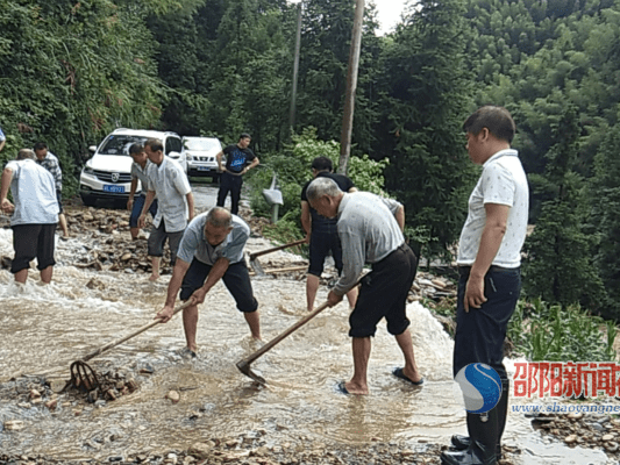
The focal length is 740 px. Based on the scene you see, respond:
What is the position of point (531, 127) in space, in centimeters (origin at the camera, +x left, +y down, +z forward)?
(-1925, -918, 6564)

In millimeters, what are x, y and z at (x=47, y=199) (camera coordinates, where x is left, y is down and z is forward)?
(2766, -349, 7716)

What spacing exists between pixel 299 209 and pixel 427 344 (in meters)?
8.57

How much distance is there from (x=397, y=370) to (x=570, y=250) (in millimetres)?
30427

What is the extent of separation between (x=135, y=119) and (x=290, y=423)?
59.8 ft

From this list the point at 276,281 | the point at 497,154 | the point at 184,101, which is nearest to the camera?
the point at 497,154

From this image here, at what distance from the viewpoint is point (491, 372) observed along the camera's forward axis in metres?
3.88

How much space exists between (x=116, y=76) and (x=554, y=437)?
705 inches

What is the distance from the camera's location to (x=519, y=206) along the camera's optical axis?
151 inches

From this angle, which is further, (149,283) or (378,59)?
(378,59)

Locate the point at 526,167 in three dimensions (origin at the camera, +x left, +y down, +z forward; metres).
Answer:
(-19.70, -5.89, 68.59)

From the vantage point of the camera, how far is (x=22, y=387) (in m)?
5.44

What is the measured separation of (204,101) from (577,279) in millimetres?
18682

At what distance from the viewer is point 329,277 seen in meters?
10.8

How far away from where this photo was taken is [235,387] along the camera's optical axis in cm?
571

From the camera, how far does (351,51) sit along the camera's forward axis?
1538 centimetres

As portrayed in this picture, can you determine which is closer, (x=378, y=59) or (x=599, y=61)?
(x=378, y=59)

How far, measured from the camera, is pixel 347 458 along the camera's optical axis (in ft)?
14.4

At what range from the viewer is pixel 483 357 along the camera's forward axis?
3875 millimetres

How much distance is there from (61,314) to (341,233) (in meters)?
4.15

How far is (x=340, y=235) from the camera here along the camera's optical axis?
496 centimetres

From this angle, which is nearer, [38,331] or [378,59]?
[38,331]

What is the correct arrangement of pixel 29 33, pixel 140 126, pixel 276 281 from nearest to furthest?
pixel 276 281
pixel 29 33
pixel 140 126
